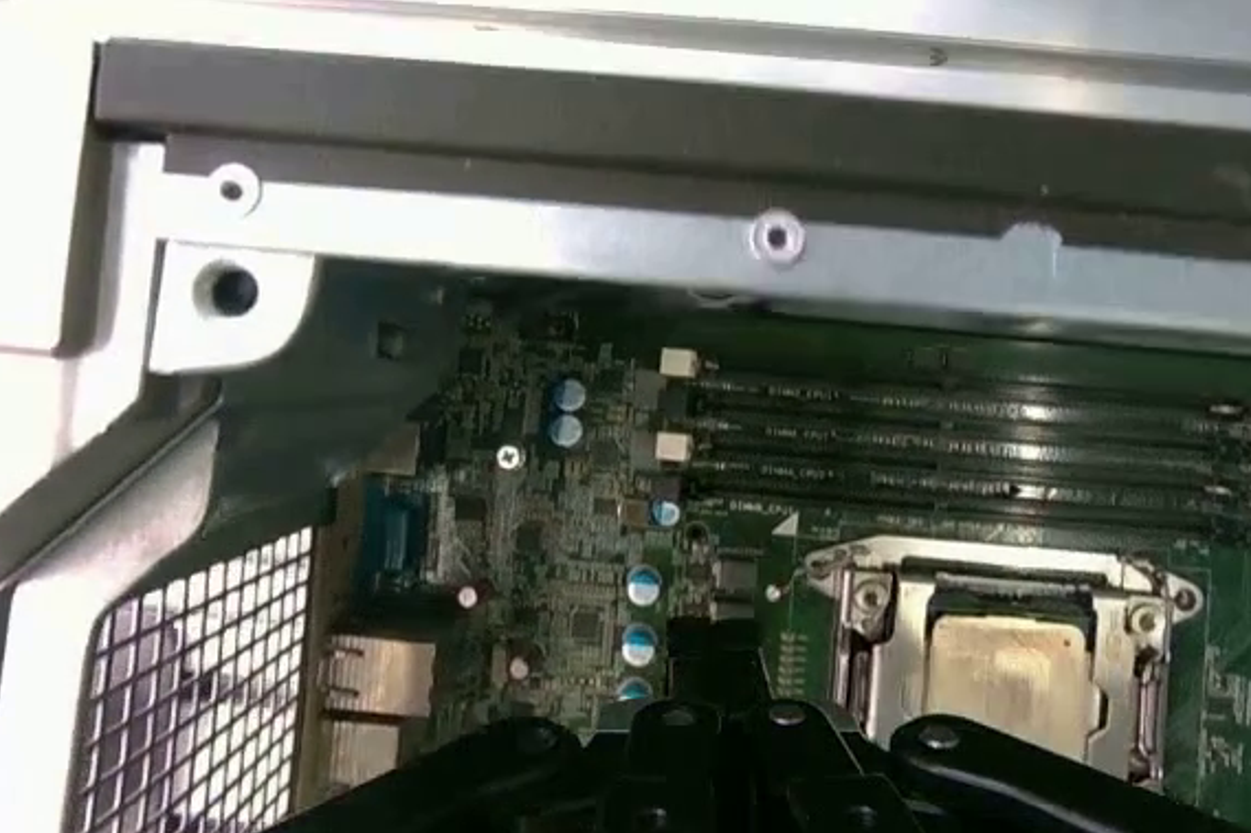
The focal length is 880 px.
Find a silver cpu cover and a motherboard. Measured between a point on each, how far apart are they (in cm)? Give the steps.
Silver cpu cover: pixel (1041, 642), depth ≈ 21.4 cm
Motherboard: pixel (1085, 548), depth ≈ 22.1 cm
Difference across the image ≈ 2.6 cm
Depth difference = 22.1 − 21.4 = 0.7 cm
Distance = √(difference across the image² + depth difference²) = √(2.6² + 0.7²) = 2.7 cm
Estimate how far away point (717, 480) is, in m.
0.223
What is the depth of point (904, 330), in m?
0.226
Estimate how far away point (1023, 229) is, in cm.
7.8
